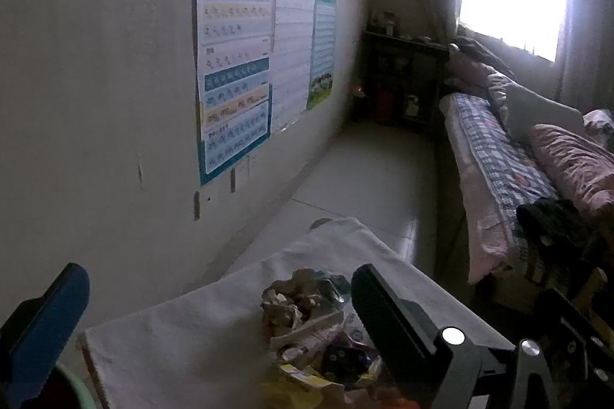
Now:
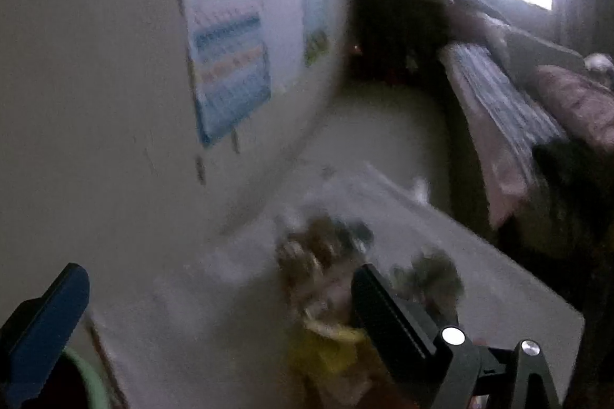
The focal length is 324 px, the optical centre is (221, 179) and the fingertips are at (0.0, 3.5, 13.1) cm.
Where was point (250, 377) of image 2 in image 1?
[227, 407]
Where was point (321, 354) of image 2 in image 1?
[291, 394]
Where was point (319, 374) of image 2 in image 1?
out of view
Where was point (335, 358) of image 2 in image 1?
[303, 399]
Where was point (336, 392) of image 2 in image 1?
out of view
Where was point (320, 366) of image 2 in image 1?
[290, 405]
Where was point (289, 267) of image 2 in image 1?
[271, 313]
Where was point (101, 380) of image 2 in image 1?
[92, 398]
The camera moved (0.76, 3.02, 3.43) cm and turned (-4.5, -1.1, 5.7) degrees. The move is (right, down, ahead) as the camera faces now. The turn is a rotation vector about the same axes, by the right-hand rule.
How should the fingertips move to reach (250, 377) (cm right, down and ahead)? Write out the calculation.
In image 1: (227, 407)
Lens distortion: too large to triangulate
Estimated depth ≈ 29.4 cm
Right of the camera ≈ 3.0 cm
Down from the camera ≈ 20.9 cm
Offset = (right, down, depth) − fingertips = (3.0, 20.9, 29.4) − (0.0, 3.5, 13.1) = (3.0, 17.4, 16.3) cm
Between the fingers? no
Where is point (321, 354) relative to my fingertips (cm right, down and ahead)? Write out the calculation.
In image 1: (291, 394)
Lens distortion: too large to triangulate
Estimated depth ≈ 24.6 cm
Right of the camera ≈ 8.8 cm
Down from the camera ≈ 15.5 cm
Offset = (right, down, depth) − fingertips = (8.8, 15.5, 24.6) − (0.0, 3.5, 13.1) = (8.8, 12.0, 11.5) cm
Between the fingers? no
